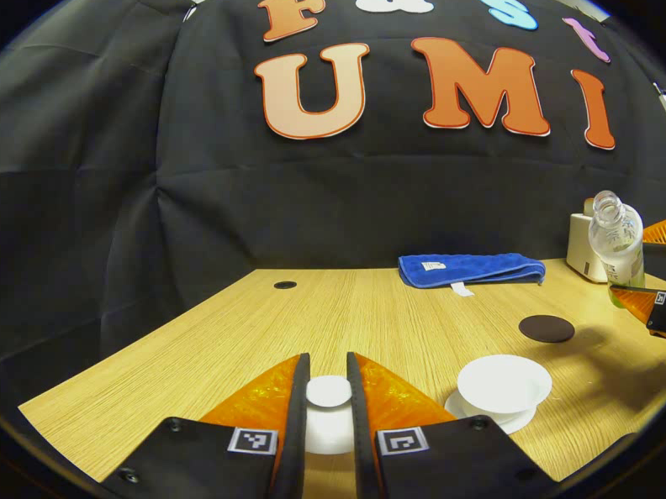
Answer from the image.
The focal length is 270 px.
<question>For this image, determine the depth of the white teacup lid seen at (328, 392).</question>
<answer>102 mm</answer>
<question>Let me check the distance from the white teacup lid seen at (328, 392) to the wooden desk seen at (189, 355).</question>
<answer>304 mm</answer>
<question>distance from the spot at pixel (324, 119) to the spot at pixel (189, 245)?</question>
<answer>537 mm</answer>
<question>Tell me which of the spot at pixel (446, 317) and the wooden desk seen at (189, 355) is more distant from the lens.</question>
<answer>the spot at pixel (446, 317)</answer>
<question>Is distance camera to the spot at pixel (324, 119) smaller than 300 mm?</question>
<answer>no</answer>
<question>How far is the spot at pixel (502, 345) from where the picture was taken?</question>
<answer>304 mm</answer>
